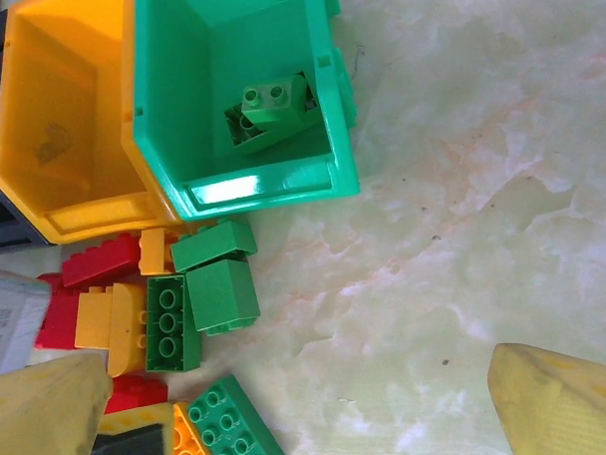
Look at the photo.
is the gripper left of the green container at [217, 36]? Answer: No
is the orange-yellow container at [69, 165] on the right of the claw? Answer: No
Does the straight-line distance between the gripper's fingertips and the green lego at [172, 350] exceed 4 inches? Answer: Yes
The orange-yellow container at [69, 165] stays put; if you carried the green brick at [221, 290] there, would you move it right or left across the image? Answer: Left
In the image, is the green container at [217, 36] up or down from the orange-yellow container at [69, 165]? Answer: Up
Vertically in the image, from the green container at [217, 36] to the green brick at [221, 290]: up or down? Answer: Down
